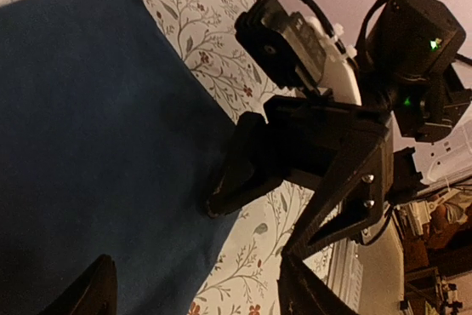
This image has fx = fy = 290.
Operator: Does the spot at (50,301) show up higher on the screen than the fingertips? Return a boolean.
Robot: False.
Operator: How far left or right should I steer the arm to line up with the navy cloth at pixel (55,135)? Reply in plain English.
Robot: For the fingers to line up with the navy cloth at pixel (55,135), the hand should shift 0.077 metres to the left.
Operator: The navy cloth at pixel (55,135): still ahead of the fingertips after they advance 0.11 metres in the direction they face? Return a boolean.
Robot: False
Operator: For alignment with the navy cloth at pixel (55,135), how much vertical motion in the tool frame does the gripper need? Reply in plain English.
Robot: In the gripper frame, the vertical correction needed to align with the navy cloth at pixel (55,135) is 0.019 metres up.
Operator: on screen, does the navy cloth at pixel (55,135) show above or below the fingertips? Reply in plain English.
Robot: In the image, the navy cloth at pixel (55,135) is above the fingertips.
